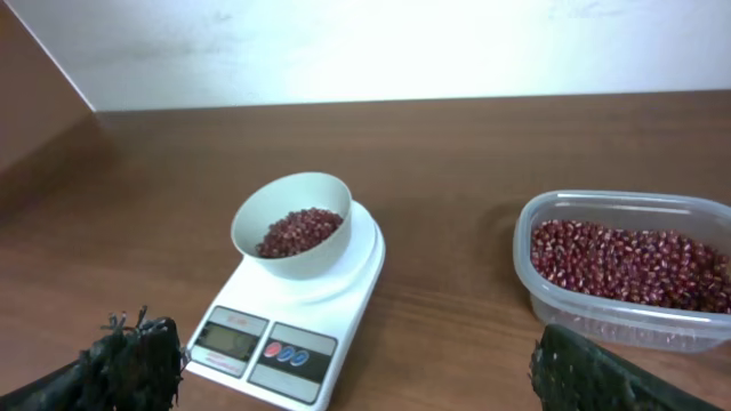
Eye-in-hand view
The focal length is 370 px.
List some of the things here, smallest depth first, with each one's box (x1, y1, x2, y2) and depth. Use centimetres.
clear plastic container: [513, 191, 731, 353]; 28.5 cm
red bean: [531, 220, 731, 314]; 28.7 cm
white digital kitchen scale: [186, 201, 385, 410]; 33.4 cm
red bean: [256, 208, 343, 258]; 38.8 cm
white bowl: [232, 172, 352, 280]; 40.5 cm

